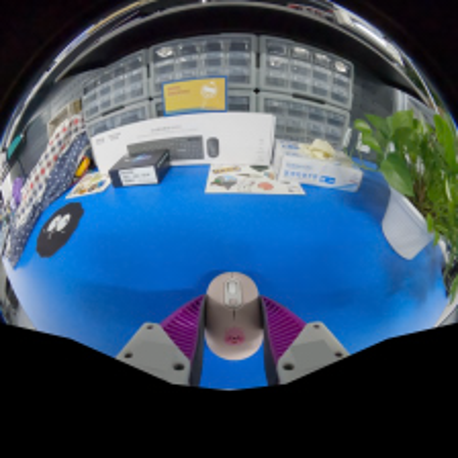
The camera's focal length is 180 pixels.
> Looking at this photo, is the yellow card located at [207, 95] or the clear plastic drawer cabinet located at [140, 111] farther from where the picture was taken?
clear plastic drawer cabinet
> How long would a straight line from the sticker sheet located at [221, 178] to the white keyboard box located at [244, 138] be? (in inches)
4.7
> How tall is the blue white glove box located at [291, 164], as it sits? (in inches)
2.8
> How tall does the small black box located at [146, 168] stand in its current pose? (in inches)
2.2
